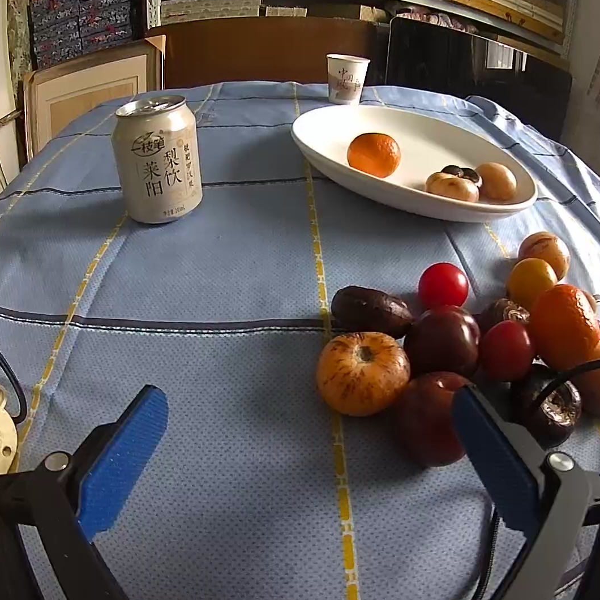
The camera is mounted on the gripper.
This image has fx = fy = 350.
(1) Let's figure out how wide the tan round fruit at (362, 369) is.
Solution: Looks like 4.0 cm.
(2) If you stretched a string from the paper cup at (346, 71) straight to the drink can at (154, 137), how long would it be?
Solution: 41.0 cm
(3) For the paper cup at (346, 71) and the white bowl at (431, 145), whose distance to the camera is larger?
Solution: The paper cup lies farther out.
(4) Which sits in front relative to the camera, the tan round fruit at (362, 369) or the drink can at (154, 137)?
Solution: The tan round fruit is closer to the camera.
